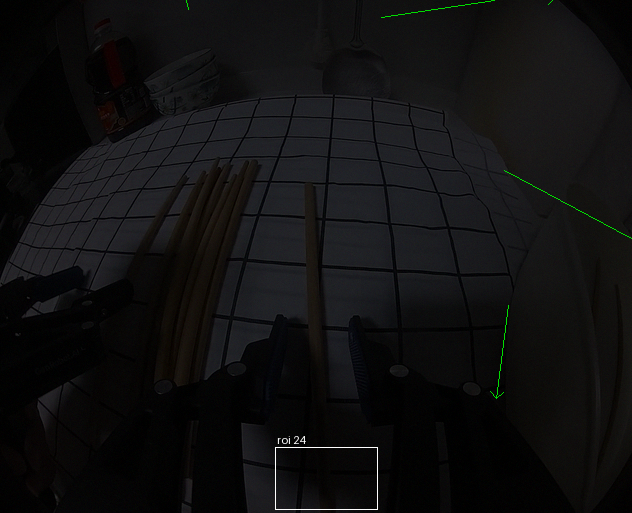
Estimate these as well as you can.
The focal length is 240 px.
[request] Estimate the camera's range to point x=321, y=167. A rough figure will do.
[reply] Around 20 cm
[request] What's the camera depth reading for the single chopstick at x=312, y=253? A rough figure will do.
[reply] Around 15 cm
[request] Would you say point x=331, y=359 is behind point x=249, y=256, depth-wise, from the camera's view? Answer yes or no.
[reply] No
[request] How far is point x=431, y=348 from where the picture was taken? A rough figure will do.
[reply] Around 12 cm
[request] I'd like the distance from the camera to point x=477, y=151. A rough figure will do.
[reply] Around 22 cm
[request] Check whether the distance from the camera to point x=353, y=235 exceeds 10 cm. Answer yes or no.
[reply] Yes
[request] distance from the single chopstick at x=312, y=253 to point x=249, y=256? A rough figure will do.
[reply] Around 4 cm
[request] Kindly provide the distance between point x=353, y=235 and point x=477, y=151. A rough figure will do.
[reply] Around 22 cm
